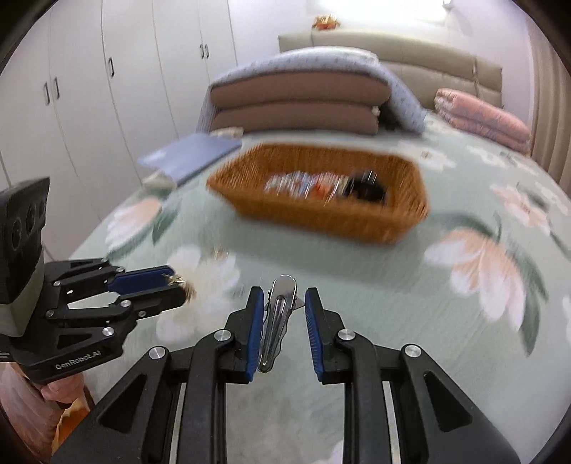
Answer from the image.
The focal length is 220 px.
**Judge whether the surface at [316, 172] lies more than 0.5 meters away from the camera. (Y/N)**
N

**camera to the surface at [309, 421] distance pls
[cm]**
Maybe 12.0 centimeters.

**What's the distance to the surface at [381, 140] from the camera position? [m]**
Roughly 0.557 meters from the viewpoint.

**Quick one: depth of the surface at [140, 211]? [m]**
0.387 meters.

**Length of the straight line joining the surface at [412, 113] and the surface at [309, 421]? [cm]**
roughly 79.1 centimeters

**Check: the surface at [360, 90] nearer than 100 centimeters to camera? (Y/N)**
Y

